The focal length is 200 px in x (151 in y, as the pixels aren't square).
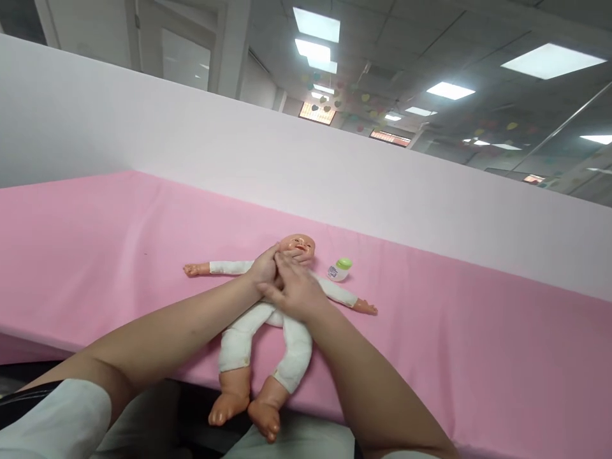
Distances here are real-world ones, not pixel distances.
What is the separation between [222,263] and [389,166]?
2.524 feet

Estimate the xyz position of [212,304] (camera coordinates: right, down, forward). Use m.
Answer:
(-0.153, 0.161, 0.310)

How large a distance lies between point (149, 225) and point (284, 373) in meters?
0.603

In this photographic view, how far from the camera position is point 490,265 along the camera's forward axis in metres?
1.070

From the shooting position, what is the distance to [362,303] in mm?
530

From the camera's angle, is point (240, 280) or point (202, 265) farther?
point (202, 265)

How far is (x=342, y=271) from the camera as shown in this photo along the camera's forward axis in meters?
0.589

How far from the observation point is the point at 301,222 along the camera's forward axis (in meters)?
0.911

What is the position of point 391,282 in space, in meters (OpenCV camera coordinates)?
(0.286, 0.237, 0.688)

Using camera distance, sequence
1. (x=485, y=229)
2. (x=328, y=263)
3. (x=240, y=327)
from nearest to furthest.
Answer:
(x=240, y=327), (x=328, y=263), (x=485, y=229)

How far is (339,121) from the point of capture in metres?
7.403

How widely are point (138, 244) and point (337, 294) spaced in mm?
545

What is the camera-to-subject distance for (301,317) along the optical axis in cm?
33.3

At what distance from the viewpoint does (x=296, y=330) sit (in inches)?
13.62

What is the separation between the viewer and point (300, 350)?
32.2 centimetres

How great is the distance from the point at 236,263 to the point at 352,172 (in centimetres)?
65.4

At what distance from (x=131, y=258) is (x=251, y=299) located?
0.336m

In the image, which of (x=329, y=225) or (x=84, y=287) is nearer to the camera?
(x=84, y=287)

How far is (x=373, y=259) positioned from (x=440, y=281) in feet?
0.835

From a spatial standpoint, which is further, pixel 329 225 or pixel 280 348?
pixel 329 225

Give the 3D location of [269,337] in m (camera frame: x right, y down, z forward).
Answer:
(-0.073, 0.277, 0.381)

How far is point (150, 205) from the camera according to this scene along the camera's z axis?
2.200ft

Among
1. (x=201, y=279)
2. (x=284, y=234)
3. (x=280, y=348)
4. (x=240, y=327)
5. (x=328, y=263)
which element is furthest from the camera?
(x=284, y=234)
